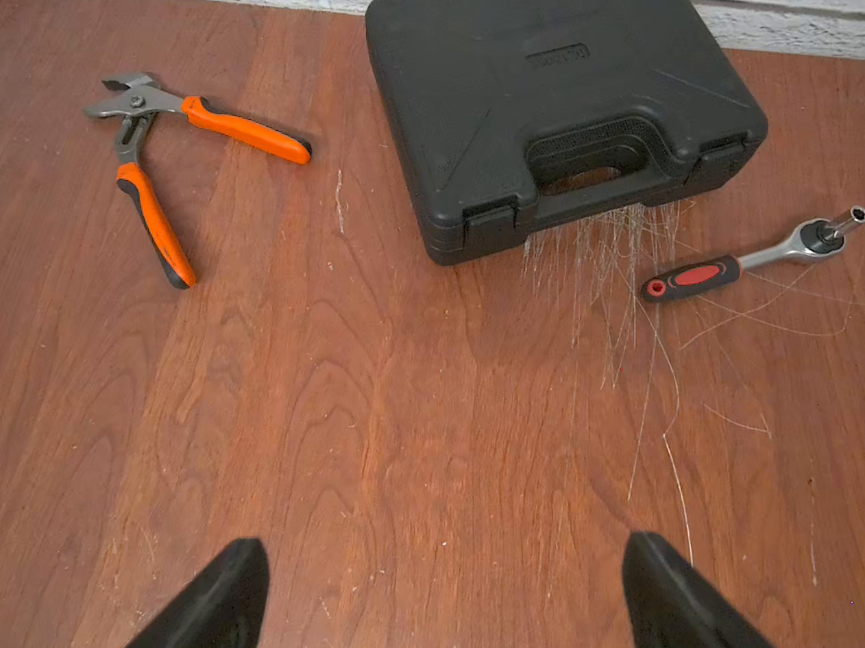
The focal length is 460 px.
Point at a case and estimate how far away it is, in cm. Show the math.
Location: (568, 101)
Edge pixels: (393, 137), (717, 43)
Apparent span = √((717 - 393)² + (137 - 43)²) = 337 px
True span ≈ 22.6 cm
Distance = focal length · true span / apparent span = 460 · 22.6 / 337 = 30.8 cm
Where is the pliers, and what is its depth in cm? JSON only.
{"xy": [143, 98], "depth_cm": 36.7}
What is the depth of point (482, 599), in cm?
25.9
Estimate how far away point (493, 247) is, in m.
0.31
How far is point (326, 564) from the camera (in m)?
0.26
